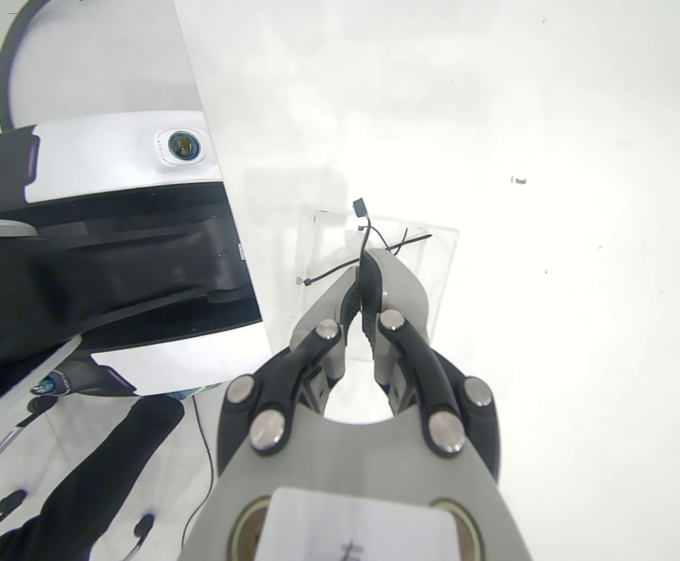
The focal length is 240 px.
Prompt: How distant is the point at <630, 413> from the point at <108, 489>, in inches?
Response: approx. 37.9 inches

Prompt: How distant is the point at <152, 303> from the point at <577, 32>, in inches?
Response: approx. 27.9 inches

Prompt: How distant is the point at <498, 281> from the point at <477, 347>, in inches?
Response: approx. 2.3 inches

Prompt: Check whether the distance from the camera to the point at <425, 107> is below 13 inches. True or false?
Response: true

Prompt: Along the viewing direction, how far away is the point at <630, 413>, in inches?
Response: approx. 9.0 inches

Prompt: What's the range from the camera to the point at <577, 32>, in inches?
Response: approx. 6.3 inches

